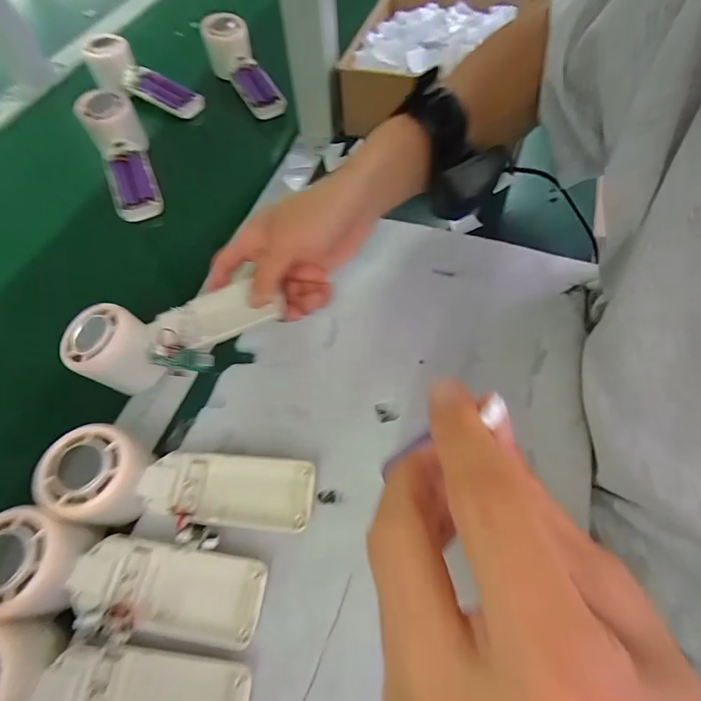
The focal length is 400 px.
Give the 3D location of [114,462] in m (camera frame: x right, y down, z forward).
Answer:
(-0.148, 0.071, 0.247)

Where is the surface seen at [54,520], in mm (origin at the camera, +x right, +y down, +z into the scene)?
(-173, 100, 228)

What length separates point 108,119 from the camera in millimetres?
451

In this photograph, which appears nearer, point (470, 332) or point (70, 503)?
point (70, 503)

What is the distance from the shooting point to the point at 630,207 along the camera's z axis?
0.25 meters

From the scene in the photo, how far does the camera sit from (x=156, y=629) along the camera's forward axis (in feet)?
0.72

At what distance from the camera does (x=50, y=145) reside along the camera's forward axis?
1.741ft

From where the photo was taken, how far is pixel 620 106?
0.23m

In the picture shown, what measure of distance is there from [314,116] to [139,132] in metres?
0.52

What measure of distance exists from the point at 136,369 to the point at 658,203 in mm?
358

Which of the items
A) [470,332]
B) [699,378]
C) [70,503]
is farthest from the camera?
[470,332]

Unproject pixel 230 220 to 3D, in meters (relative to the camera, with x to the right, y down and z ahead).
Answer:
(-0.206, -0.221, 0.693)

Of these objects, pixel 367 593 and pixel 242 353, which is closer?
pixel 367 593

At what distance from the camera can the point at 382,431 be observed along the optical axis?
0.29 m

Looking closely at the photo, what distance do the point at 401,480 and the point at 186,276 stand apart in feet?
2.24

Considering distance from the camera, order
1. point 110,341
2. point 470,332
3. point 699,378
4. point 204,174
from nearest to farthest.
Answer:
point 699,378, point 110,341, point 470,332, point 204,174

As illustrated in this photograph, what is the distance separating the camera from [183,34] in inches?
26.62

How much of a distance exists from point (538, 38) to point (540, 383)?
26.0cm

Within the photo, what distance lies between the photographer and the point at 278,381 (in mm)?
318

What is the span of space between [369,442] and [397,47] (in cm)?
42.3

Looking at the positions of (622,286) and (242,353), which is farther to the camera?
(242,353)

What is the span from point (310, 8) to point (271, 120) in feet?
0.71

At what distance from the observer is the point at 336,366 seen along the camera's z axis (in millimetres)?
325
